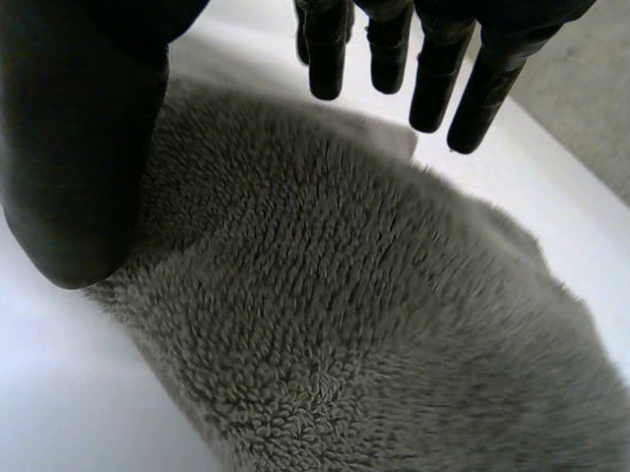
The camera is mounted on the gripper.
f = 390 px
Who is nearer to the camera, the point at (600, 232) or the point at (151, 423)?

point at (151, 423)

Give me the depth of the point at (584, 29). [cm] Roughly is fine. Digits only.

57

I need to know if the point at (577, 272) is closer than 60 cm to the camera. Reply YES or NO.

YES

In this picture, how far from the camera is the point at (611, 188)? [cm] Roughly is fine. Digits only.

54

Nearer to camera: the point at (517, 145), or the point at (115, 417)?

point at (115, 417)

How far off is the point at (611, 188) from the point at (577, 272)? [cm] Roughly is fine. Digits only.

28

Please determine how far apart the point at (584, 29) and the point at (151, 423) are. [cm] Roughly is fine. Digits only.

73

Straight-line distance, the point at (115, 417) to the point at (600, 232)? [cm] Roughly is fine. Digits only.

50

